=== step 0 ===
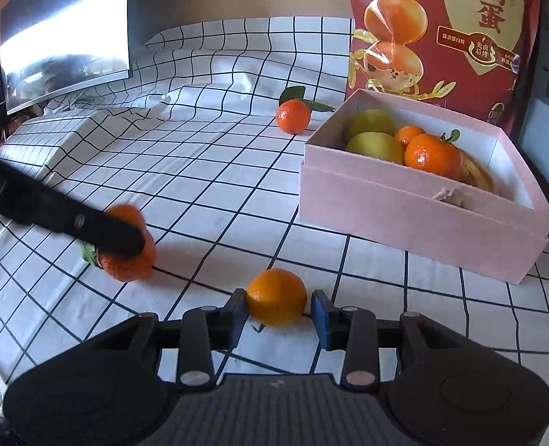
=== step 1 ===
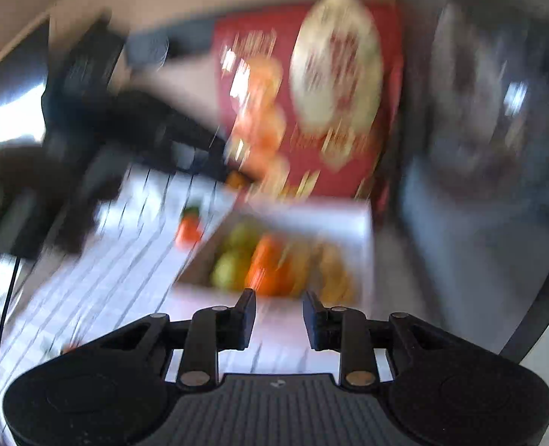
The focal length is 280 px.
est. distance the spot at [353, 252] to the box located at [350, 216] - 5 cm
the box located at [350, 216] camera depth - 38 cm
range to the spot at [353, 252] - 36 cm
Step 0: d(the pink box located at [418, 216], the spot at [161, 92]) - 50 cm
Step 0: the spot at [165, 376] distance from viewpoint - 13 cm
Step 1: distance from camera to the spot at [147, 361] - 6 cm
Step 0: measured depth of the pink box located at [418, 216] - 18 cm
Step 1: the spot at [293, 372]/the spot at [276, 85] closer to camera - The spot at [293, 372]
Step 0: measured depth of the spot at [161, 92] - 47 cm
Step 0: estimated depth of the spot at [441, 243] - 18 cm
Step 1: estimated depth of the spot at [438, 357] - 6 cm
